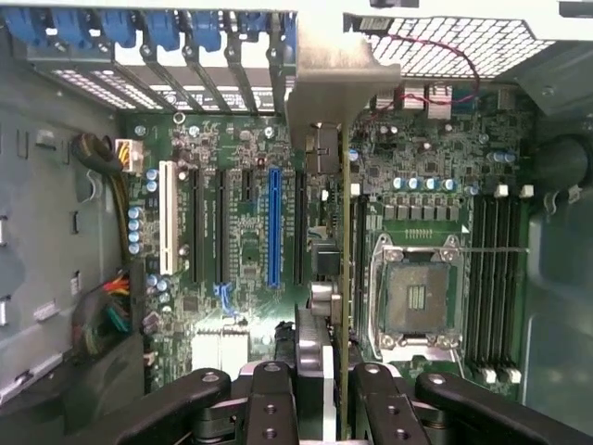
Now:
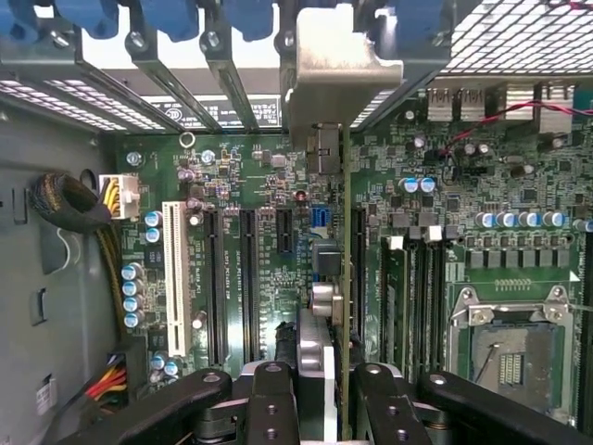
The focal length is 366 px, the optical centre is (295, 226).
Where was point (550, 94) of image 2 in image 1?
[435, 91]
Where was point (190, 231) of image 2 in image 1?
[179, 185]
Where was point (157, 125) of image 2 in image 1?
[158, 106]
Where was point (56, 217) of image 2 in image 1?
[88, 161]
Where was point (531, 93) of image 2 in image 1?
[422, 90]
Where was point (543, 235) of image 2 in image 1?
[442, 197]
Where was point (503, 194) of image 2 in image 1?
[412, 165]
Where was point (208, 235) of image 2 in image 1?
[192, 187]
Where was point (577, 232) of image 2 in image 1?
[467, 195]
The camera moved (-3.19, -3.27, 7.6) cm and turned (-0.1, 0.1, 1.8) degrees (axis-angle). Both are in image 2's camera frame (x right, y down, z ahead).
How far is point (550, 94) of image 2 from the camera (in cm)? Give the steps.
Match in image 1: (435, 91)
Lens distortion: small
Corrected for the turn = (435, 91) rotated by (0.1, -0.1, -1.8) degrees = (430, 86)
Parallax in x = 430 - 550 = -120 px
Pixels from centre = 430 - 295 = 135 px
Depth = (focal length * move right - pixels from centre * move ahead) / parallax = (366 * (-3.19) - 135 * 7.6) / (-120) = (-1167.54 - 1026) / (-120) = -2193.54 / (-120) = 18.3 cm
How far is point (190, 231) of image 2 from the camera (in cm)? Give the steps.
Match in image 1: (179, 185)
Lens distortion: small
Corrected for the turn = (179, 185) rotated by (0.1, -0.1, -1.8) degrees = (177, 188)
Parallax in y = 188 - 231 = -43 px
Pixels from centre = 188 - 226 = -38 px
Depth = (focal length * move down - pixels from centre * move ahead) / parallax = (366 * (-3.27) - (-38) * 7.6) / (-43) = (-1196.82 - (-288.8)) / (-43) = -908.02 / (-43) = 21.1 cm
